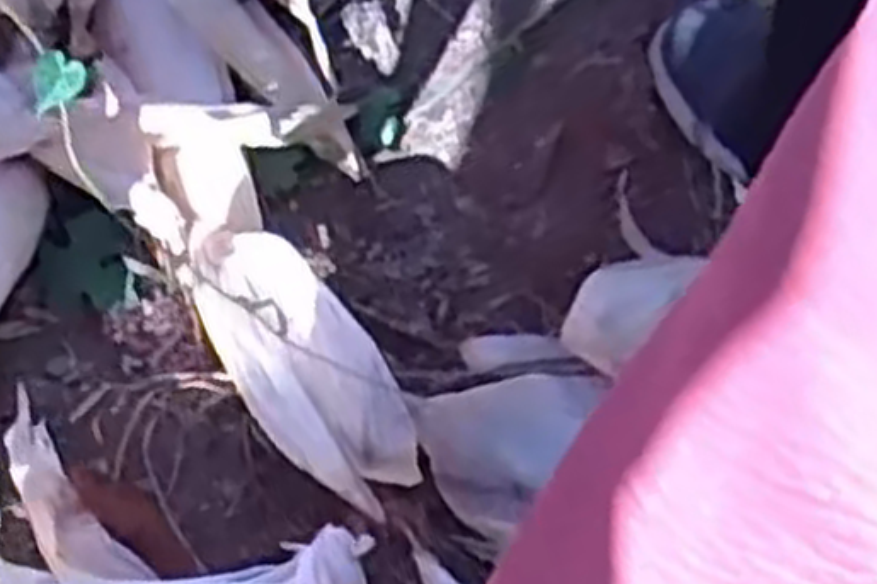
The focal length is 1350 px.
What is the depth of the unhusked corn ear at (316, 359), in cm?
68.3
